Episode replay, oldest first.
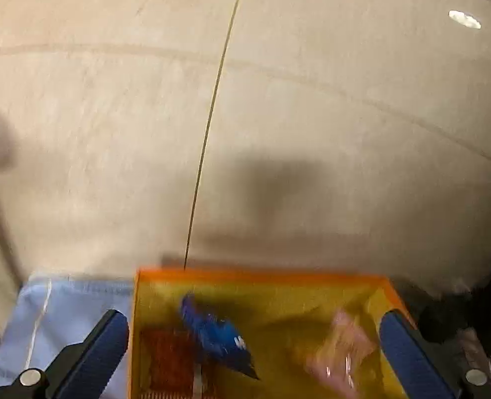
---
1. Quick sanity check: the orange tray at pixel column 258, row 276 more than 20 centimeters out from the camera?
Yep.
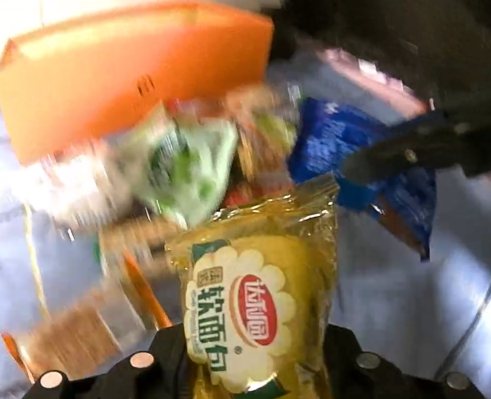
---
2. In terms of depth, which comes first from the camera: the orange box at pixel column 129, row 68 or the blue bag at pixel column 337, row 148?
The blue bag.
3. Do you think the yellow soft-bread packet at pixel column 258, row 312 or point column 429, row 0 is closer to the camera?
The yellow soft-bread packet at pixel column 258, row 312.
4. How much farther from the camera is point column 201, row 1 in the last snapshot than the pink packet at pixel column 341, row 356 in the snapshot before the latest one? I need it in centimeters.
12.7 centimeters.
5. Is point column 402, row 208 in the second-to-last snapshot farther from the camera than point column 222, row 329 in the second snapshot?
Yep.
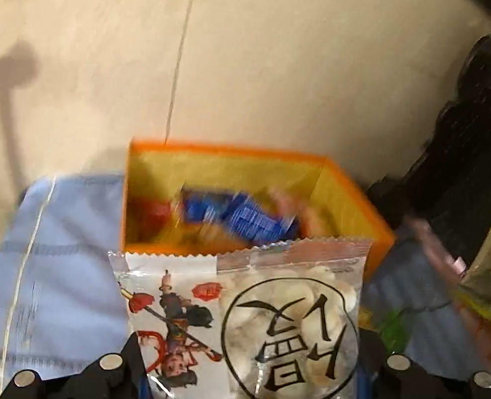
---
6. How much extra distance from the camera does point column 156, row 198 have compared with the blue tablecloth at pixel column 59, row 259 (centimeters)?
12.0 centimeters.
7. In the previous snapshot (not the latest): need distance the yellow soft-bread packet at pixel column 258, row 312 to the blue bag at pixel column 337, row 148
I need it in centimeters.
9.2 centimeters.
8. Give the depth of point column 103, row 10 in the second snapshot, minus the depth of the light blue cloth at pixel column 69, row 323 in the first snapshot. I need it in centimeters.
8.1 centimeters.
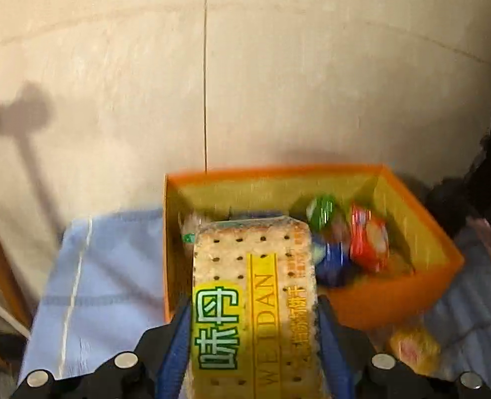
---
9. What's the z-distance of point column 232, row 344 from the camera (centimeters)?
9.3 centimeters.
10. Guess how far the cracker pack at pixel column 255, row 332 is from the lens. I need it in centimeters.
9.4 centimeters.
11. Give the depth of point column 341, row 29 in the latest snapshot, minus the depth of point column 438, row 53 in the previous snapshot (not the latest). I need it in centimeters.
-9.7 centimeters.
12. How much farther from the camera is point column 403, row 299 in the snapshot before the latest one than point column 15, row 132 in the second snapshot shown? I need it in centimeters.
19.9 centimeters.
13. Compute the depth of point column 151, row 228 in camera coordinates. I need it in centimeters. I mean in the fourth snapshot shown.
46.3 centimeters.
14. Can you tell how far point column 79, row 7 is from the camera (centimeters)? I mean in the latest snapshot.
28.9 centimeters.
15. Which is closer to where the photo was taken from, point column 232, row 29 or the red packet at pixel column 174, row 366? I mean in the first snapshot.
Point column 232, row 29.
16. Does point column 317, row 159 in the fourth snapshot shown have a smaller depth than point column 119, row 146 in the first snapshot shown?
Nope.
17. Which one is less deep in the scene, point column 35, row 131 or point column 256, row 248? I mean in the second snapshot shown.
Point column 256, row 248.
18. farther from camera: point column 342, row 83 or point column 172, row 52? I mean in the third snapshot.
Point column 342, row 83.
